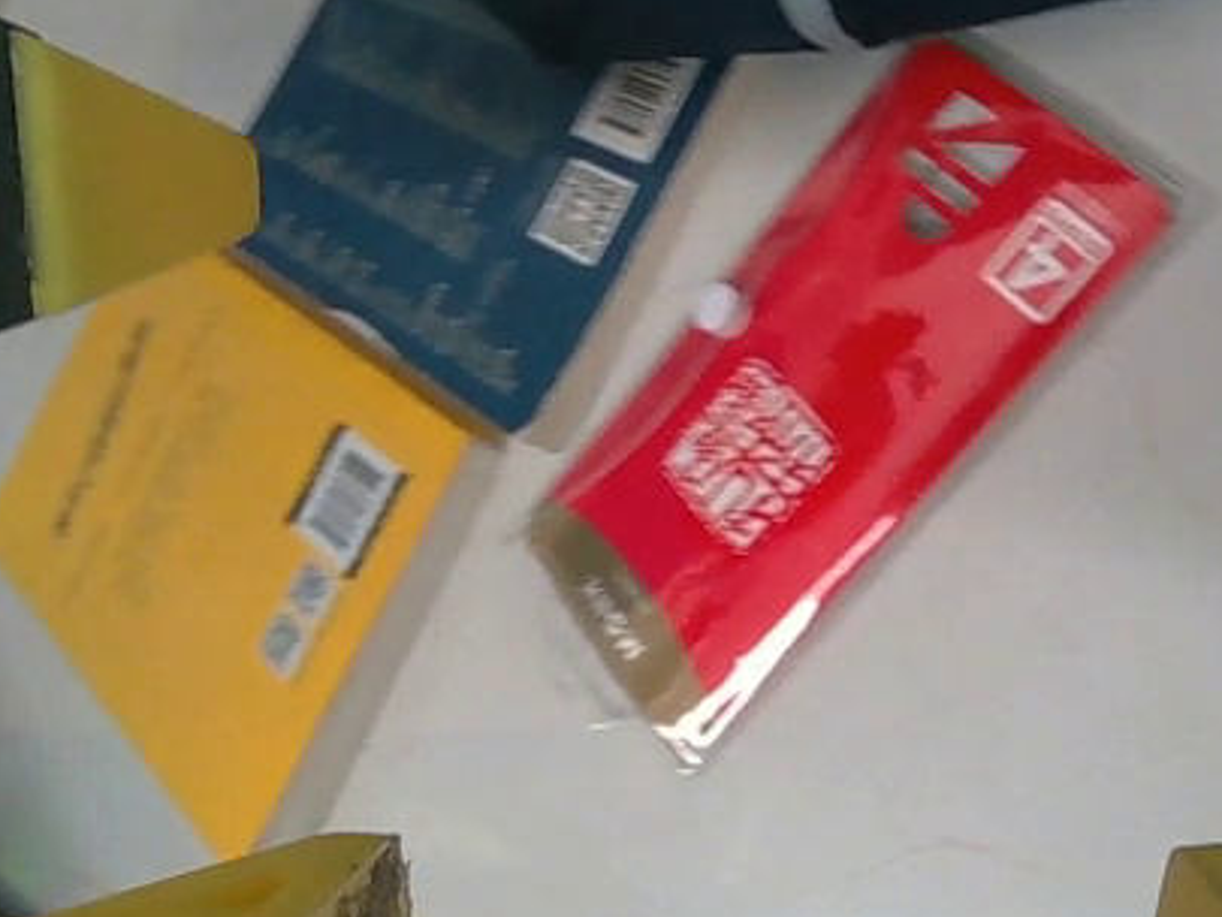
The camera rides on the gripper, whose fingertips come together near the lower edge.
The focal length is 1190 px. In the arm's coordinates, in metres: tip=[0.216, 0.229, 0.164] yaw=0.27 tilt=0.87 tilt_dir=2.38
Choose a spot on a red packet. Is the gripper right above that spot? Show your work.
Red packet: pixel (957, 233)
Going straight down, the gripper lands at: (1196, 828)
Error right in the picture: about -0.039 m
Error up in the picture: about 0.125 m
Picture right, in the arm's axes = (cos(yaw), sin(yaw)) = (cos(0.27), sin(0.27)) = (0.964, 0.267)
Picture up, in the arm's axes = (-sin(yaw), cos(yaw)) = (-0.267, 0.964)
Move = error right * picture right + error up * picture up = -0.039 * (0.964, 0.267) + 0.125 * (-0.267, 0.964) = (-0.071, 0.110) m
New position = tip + move = (0.216, 0.229) + (-0.071, 0.110) = (0.145, 0.339) m
Distance to move = sqrt((-0.071)^2 + 0.110^2) = 0.131 m
Lined up (within 0.02 m)? 0.131 >= 0.02, so no
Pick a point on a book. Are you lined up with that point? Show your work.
Book: pixel (224, 517)
Going straight down, the gripper lands at: (1196, 828)
Error right in the picture: about -0.280 m
Error up in the picture: about 0.085 m
Picture right, in the arm's axes = (cos(yaw), sin(yaw)) = (cos(0.27), sin(0.27)) = (0.964, 0.267)
Picture up, in the arm's axes = (-sin(yaw), cos(yaw)) = (-0.267, 0.964)
Move = error right * picture right + error up * picture up = -0.280 * (0.964, 0.267) + 0.085 * (-0.267, 0.964) = (-0.293, 0.007) m
New position = tip + move = (0.216, 0.229) + (-0.293, 0.007) = (-0.077, 0.236) m
Distance to move = sqrt((-0.293)^2 + 0.007^2) = 0.293 m
Lined up (within 0.02 m)? 0.293 >= 0.02, so no
